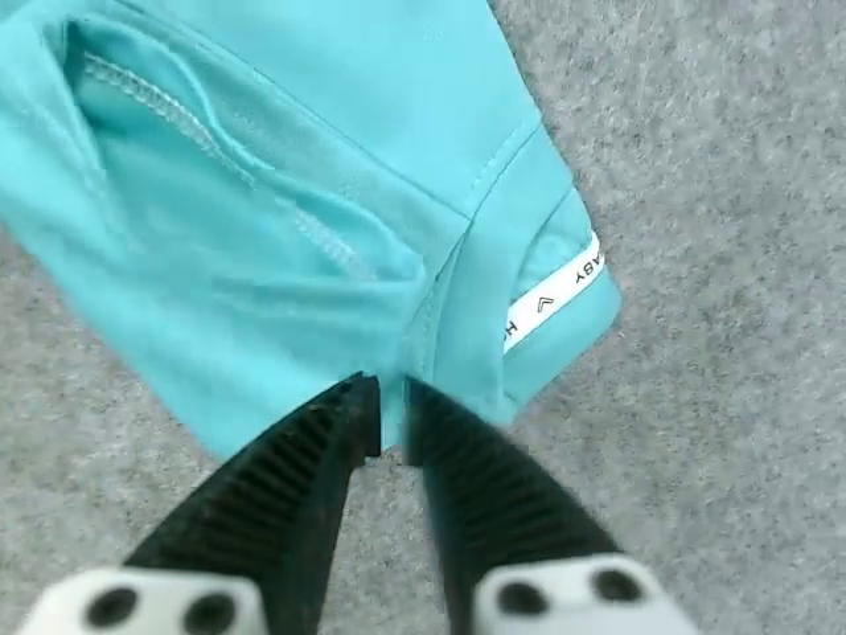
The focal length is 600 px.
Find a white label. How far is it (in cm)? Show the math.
Pixel: (553, 303)
Endpoints: (506, 334), (600, 249)
Size in the image = sqrt((600 - 506)**2 + (334 - 249)**2) = 127 px
True size ~ 3.8 cm
Distance = focal length * true size / size in the image = 600 * 3.8 / 127 = 18.0 cm
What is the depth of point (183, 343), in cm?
16.0
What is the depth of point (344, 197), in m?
0.156
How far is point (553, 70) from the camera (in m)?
0.170
